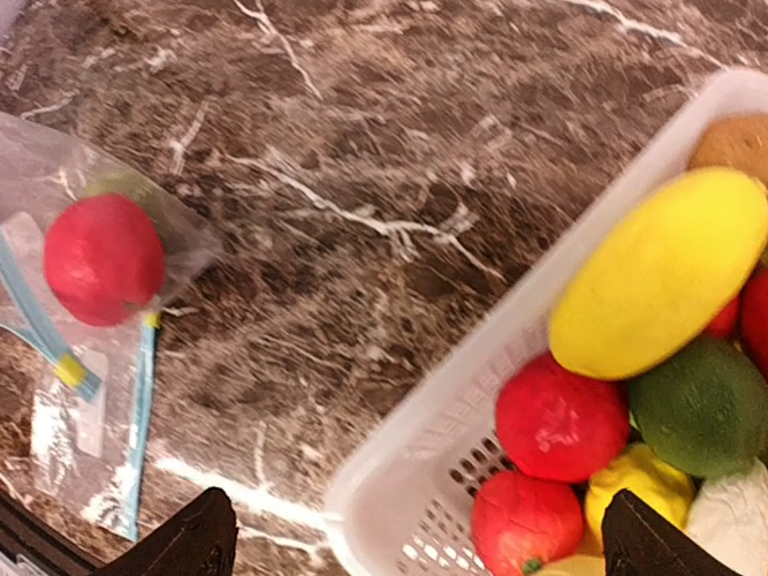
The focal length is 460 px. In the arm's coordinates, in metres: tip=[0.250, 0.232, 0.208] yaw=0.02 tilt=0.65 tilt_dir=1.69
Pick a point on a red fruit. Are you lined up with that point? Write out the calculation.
Red fruit: pixel (527, 521)
Spot straight below the gripper: (441, 442)
Gap right in the image ≈ 0.044 m
Gap up in the image ≈ -0.041 m
Image right, in the arm's axes = (cos(yaw), sin(yaw)) = (cos(0.02), sin(0.02)) = (1.000, 0.020)
Image up, in the arm's axes = (-sin(yaw), cos(yaw)) = (-0.020, 1.000)
Move = gap right × image right + gap up × image up = 0.044 × (1.000, 0.020) + (-0.041) × (-0.020, 1.000) = (0.045, -0.040) m
New position = tip + move = (0.250, 0.232) + (0.045, -0.040) = (0.295, 0.192) m
Length of the move = √(0.045² + (-0.040)²) = 0.060 m
Lined up (within 0.02 m)? 0.060 ≥ 0.02, so no
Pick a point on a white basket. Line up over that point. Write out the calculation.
White basket: pixel (398, 502)
Spot straight below the gripper: (441, 442)
Gap right in the image ≈ -0.021 m
Gap up in the image ≈ -0.031 m
Image right, in the arm's axes = (cos(yaw), sin(yaw)) = (cos(0.02), sin(0.02)) = (1.000, 0.020)
Image up, in the arm's axes = (-sin(yaw), cos(yaw)) = (-0.020, 1.000)
Move = gap right × image right + gap up × image up = -0.021 × (1.000, 0.020) + (-0.031) × (-0.020, 1.000) = (-0.020, -0.031) m
New position = tip + move = (0.250, 0.232) + (-0.020, -0.031) = (0.230, 0.201) m
Length of the move = √((-0.020)² + (-0.031)²) = 0.037 m
Lined up already (within 0.02 m)? 0.037 ≥ 0.02, so no
